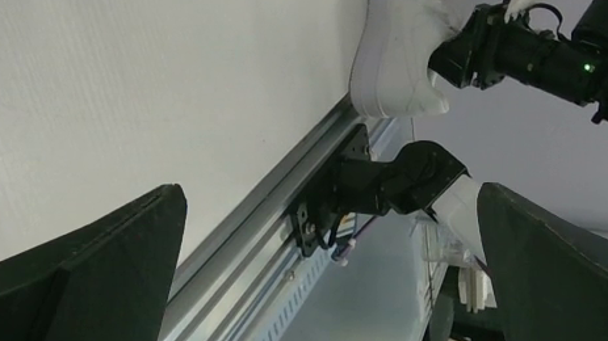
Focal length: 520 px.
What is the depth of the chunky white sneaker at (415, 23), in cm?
67.5
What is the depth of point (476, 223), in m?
0.507
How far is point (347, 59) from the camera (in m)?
0.631
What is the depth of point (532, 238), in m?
0.108
